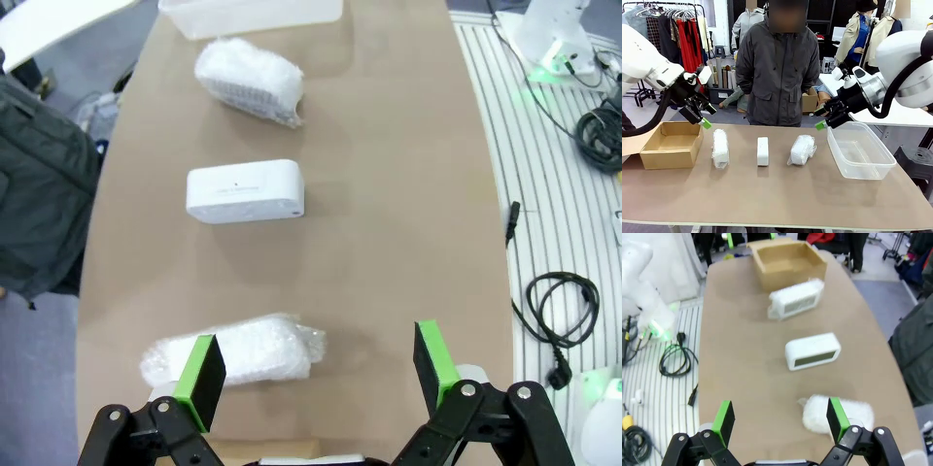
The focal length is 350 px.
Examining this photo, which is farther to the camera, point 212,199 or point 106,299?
point 106,299

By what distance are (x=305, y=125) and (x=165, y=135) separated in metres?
0.224

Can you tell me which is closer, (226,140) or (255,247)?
(255,247)

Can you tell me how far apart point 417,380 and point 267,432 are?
0.606 ft

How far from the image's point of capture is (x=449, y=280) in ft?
1.296

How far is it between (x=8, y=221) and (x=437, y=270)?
643mm

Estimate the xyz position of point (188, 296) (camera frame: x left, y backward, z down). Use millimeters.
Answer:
(159, -429, 74)

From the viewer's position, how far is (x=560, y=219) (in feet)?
1.718

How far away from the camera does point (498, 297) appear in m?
0.381

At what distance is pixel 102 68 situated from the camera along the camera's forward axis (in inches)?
76.37

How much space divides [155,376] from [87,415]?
0.219 m

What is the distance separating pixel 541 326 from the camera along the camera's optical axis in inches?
17.96

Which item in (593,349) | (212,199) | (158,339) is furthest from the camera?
(593,349)

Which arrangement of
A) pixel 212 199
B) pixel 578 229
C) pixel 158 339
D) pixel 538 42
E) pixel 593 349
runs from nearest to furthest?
pixel 212 199 → pixel 158 339 → pixel 593 349 → pixel 578 229 → pixel 538 42

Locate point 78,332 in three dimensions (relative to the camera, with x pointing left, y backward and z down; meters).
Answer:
(0.354, -0.435, 0.141)

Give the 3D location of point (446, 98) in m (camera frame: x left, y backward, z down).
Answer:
(-0.194, -0.465, -0.205)

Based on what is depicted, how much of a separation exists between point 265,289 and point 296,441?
0.185m

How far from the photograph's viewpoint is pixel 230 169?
0.389 meters

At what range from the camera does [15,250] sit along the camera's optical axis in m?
0.445

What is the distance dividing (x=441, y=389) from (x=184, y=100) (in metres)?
0.562

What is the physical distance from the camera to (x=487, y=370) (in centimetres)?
35.8

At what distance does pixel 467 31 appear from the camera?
2.178 ft
